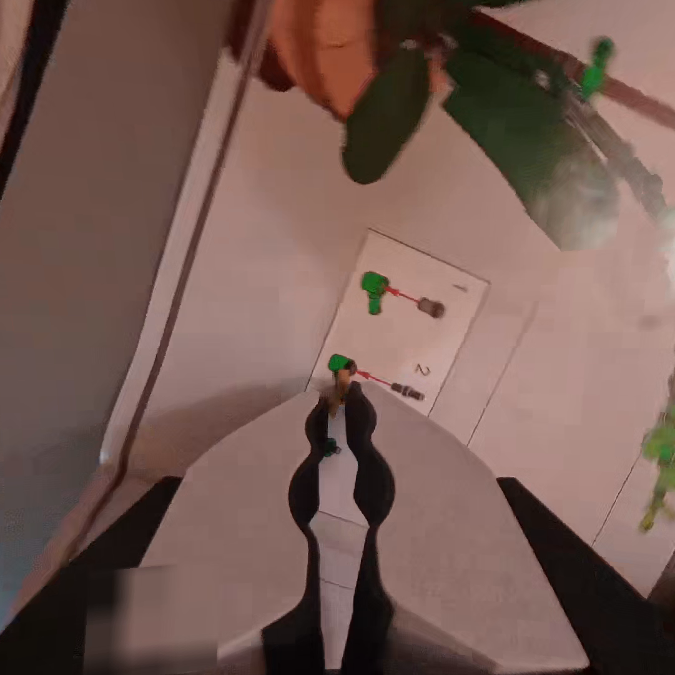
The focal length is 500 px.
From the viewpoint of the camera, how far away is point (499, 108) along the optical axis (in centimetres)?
14.2

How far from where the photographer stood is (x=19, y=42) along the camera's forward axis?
0.15m

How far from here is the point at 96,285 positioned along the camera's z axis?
0.465 feet

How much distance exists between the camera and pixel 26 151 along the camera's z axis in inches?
5.49

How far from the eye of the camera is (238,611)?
6.4 centimetres

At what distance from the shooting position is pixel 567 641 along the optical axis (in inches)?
2.32

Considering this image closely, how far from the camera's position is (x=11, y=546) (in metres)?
0.15

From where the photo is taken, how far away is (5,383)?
0.14 metres

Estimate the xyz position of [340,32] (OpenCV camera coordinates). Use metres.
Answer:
(0.001, -0.070, 0.140)

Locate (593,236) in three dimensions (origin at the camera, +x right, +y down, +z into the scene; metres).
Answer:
(0.070, -0.024, 0.145)

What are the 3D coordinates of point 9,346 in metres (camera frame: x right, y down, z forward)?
(-0.090, 0.005, 0.142)

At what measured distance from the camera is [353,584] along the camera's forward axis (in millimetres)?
149
